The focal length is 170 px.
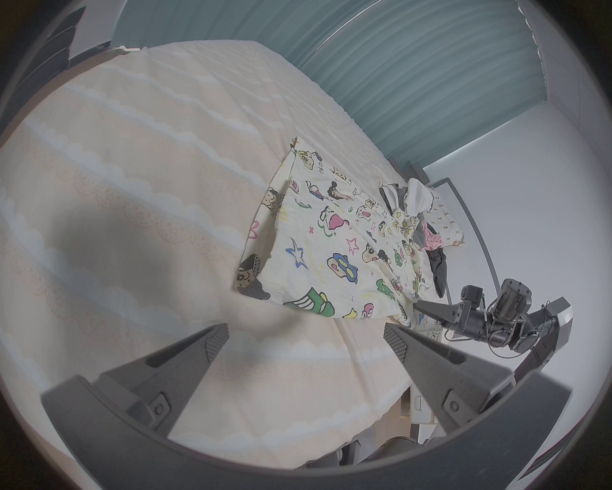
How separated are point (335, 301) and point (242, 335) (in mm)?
82

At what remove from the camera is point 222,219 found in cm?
13.2

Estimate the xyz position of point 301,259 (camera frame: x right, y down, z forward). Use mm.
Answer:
(-3, 11, 123)

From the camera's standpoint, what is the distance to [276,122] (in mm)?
247

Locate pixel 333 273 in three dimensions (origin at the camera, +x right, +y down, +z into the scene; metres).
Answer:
(0.028, 0.028, 0.162)

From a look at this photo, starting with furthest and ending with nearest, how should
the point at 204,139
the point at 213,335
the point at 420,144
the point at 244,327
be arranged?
the point at 420,144
the point at 204,139
the point at 244,327
the point at 213,335

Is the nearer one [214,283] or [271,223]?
[214,283]

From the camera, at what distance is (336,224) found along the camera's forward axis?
0.20 meters

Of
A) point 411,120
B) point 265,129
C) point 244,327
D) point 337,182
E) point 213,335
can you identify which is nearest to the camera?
point 213,335

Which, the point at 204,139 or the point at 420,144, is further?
the point at 420,144

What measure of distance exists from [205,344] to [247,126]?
249mm

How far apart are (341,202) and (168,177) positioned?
0.762 feet

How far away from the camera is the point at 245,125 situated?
0.19m

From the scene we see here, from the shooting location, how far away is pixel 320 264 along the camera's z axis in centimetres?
15.5

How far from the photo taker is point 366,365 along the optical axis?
0.577 ft

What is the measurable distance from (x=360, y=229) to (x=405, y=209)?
1.233 ft

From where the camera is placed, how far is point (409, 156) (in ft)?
5.04

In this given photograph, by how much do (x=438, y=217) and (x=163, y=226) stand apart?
1.73 metres

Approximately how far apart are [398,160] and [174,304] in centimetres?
215.7

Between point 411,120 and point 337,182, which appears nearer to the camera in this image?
point 337,182

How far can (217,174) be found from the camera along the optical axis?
142 millimetres

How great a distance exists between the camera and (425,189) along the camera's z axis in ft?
1.79

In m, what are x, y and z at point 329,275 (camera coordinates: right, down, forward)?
(0.022, 0.029, 0.154)
